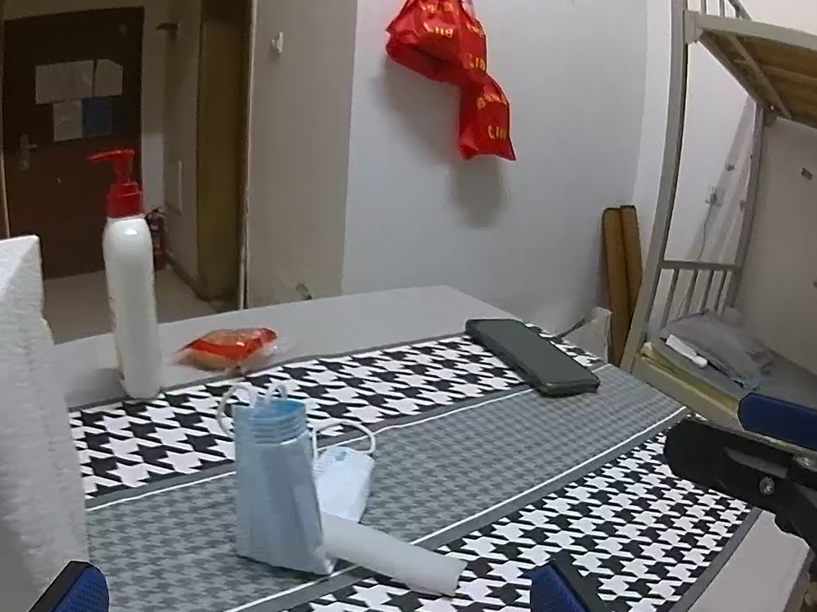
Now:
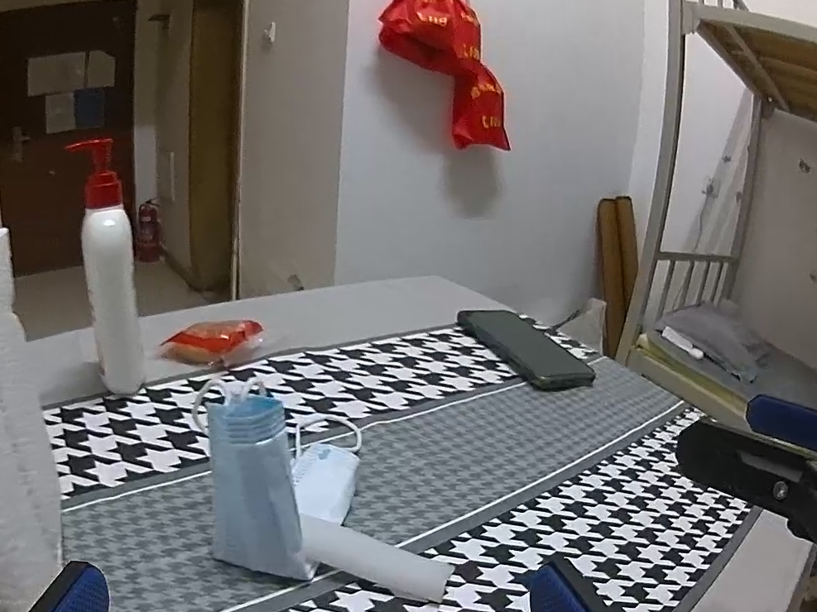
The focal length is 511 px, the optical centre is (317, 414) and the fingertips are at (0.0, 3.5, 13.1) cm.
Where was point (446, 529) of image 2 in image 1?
[458, 528]
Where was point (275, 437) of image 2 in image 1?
[299, 438]
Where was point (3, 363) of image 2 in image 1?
[39, 364]
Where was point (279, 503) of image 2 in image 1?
[301, 502]
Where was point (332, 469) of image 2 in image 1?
[349, 470]
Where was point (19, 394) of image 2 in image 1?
[52, 395]
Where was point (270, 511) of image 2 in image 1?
[293, 510]
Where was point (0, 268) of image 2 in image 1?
[33, 274]
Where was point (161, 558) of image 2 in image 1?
[185, 555]
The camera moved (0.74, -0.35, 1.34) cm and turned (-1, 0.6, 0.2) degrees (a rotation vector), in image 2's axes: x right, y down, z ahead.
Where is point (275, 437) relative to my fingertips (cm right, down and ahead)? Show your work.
Same point in image 1: (299, 438)
Lens distortion: small
With the camera's turn undone = (299, 438) rotated by (1, -0.6, -0.2) degrees = (294, 429)
Shift in x = 294 - 275 = 19 px
Pixels from centre = 294 - 317 = -23 px
Depth = (focal length * move right - pixels from centre * move ahead) / shift = (511 * 0.74 - (-23) * 1.34) / 19 = (378.14 - (-30.82)) / 19 = 408.96 / 19 = 21.5 cm
Right of the camera = (x - centre x) * depth / focal length = (275 - 317) * 21.5 / 511 = -1.8 cm
Down from the camera = (y - centre y) * depth / focal length = (437 - 414) * 21.5 / 511 = 1.0 cm
Offset = (right, down, depth) - fingertips = (-1.8, 1.0, 21.5) - (0.0, 3.5, 13.1) = (-1.8, -2.5, 8.4) cm
If I closed now, would that point be between the fingertips? no
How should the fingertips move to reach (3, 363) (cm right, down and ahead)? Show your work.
Same point in image 1: (39, 364)
Lens distortion: too large to triangulate
Depth ~ 18.4 cm
Right of the camera ~ -13.1 cm
Down from the camera ~ -2.2 cm
Offset = (right, down, depth) - fingertips = (-13.1, -2.2, 18.4) - (0.0, 3.5, 13.1) = (-13.1, -5.7, 5.3) cm
If I closed now, would that point be between the fingertips? no
